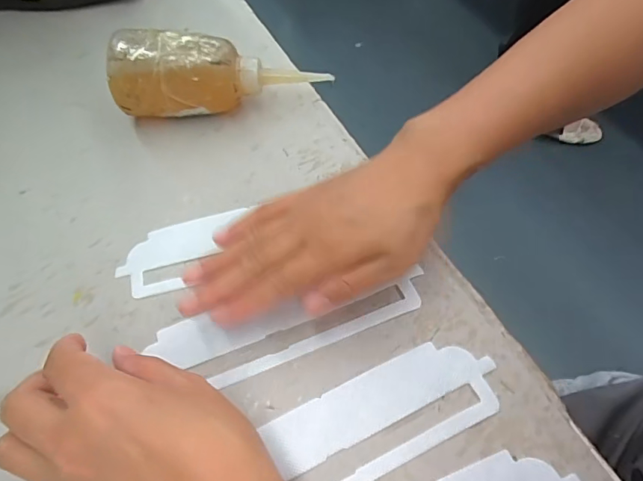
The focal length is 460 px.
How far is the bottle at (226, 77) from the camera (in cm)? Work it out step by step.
Edges: (106, 74), (331, 74)
True size ≈ 18.2 cm
Size in the image = 331 - 106 = 225 px
Depth = focal length × true size / size in the image = 460 × 18.2 / 225 = 37.2 cm
